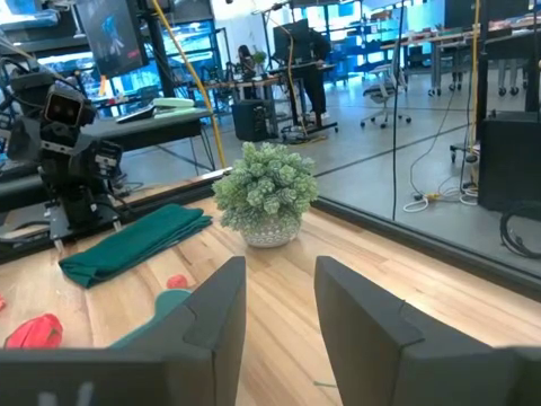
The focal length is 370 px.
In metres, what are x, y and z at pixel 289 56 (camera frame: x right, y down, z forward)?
(0.211, -1.697, 4.262)

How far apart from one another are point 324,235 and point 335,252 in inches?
2.08

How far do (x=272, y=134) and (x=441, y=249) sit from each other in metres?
4.618

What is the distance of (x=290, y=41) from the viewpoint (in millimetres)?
4193

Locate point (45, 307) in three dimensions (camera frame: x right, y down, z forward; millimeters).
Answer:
(-297, 138, 462)

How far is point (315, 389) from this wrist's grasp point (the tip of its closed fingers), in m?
0.234

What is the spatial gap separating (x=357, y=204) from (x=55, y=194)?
7.624ft

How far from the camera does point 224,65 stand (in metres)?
4.838

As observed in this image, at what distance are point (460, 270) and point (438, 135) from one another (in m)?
4.077

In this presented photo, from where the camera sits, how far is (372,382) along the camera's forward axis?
70 mm

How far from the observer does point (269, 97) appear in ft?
15.782

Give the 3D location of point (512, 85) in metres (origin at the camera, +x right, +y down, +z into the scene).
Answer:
(3.091, -1.509, 4.819)

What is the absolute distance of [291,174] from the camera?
1.526ft

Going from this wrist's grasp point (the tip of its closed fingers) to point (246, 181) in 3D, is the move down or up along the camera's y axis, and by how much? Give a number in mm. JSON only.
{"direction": "up", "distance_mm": 47}

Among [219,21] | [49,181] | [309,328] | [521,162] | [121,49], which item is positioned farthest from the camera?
[219,21]

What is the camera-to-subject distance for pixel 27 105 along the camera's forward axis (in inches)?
20.44

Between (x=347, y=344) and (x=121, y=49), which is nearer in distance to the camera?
(x=347, y=344)

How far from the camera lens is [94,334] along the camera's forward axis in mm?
397

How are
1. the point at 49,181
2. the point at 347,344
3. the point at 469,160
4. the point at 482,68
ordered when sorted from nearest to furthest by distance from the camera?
the point at 347,344
the point at 49,181
the point at 482,68
the point at 469,160

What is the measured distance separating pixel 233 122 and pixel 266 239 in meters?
4.697

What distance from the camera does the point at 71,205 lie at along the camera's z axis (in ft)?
2.164

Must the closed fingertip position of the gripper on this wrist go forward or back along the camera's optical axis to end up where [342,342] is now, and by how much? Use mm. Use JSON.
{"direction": "back", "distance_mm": 24}

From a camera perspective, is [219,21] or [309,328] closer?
[309,328]

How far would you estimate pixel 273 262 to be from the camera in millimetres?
491

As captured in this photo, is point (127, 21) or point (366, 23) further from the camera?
point (366, 23)

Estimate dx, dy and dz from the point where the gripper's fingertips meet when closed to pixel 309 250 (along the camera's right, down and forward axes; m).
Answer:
(0.048, 0.047, 0.397)

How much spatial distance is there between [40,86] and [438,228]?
218.3cm
